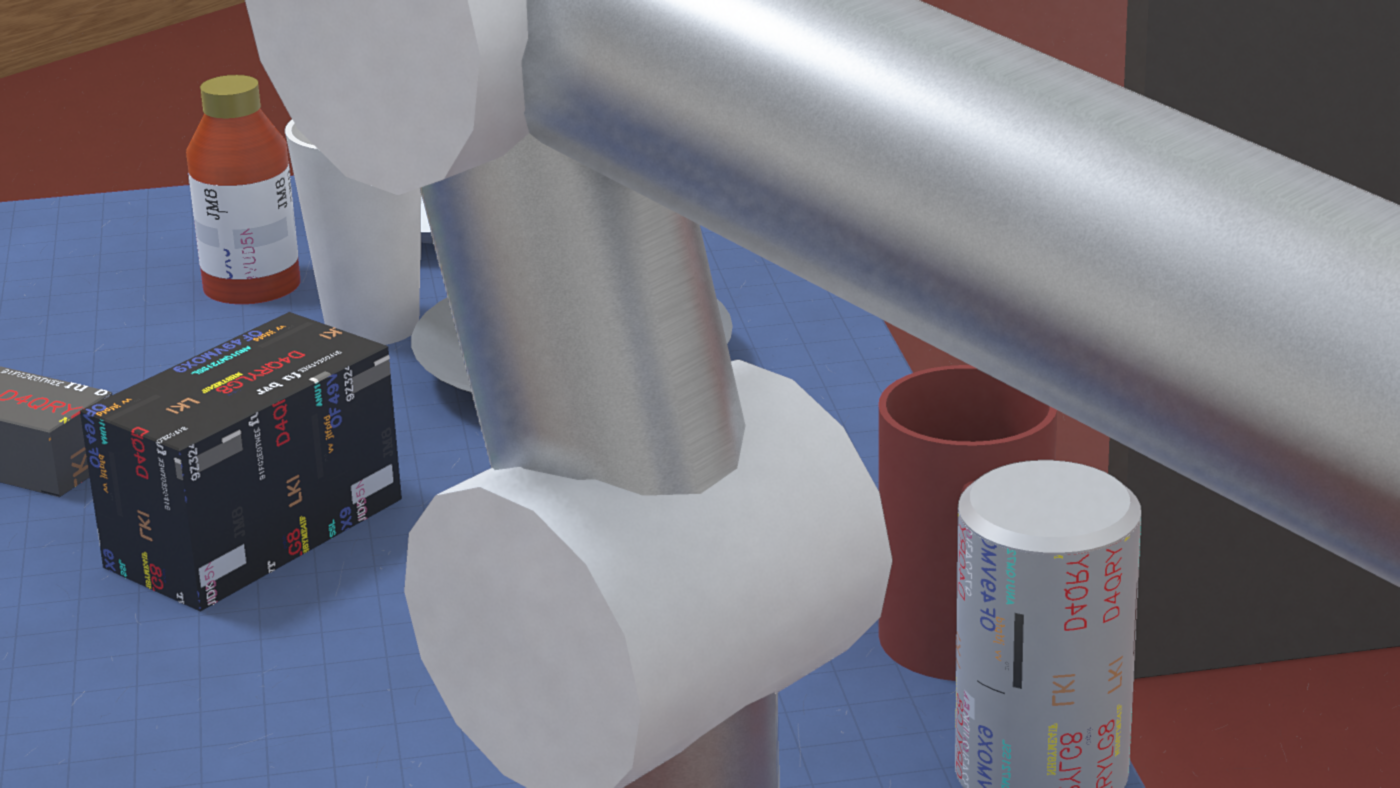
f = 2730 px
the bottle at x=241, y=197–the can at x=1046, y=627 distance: 0.615 m.
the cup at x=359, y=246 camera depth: 1.379 m.
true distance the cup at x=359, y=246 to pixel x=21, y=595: 0.277 m.
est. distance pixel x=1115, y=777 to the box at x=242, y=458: 0.400 m.
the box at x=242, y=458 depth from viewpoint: 1.170 m.
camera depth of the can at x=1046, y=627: 0.977 m.
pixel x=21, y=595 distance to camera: 1.192 m.
